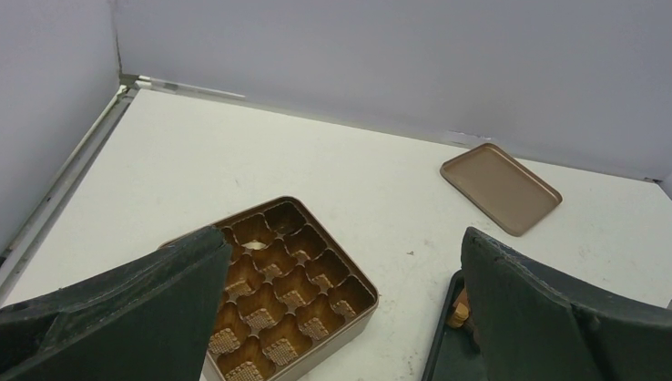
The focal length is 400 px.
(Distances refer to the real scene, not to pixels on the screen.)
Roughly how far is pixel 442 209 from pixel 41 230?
55.5 centimetres

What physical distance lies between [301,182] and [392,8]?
1.041ft

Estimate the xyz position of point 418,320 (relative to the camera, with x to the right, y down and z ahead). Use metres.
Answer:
(0.103, 0.162, 0.486)

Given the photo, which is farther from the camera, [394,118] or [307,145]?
[394,118]

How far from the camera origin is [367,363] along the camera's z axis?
435 mm

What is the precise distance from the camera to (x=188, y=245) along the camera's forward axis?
0.12 m

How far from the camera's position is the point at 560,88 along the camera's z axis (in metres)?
0.73

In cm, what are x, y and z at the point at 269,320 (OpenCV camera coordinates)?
(-7.1, 13.8, 42.2)

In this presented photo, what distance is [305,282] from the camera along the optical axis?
1.460 ft

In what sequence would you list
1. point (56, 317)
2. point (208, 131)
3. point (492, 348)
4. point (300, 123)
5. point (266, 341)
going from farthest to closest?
point (300, 123), point (208, 131), point (266, 341), point (492, 348), point (56, 317)

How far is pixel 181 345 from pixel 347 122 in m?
0.68

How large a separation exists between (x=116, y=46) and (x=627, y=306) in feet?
2.56

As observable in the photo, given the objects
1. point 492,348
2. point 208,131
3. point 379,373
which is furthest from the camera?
point 208,131

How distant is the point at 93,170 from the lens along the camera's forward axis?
1.778ft

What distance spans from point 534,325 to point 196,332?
0.312ft

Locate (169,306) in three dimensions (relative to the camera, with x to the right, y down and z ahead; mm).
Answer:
(-44, 31, 105)

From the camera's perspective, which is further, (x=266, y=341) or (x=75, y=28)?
(x=75, y=28)

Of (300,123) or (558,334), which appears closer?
(558,334)

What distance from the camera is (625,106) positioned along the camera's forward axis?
75.7 cm

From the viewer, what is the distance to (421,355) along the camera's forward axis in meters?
0.46

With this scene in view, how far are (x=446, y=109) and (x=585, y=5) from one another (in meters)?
0.28

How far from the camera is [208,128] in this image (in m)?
0.65

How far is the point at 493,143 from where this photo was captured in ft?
2.68
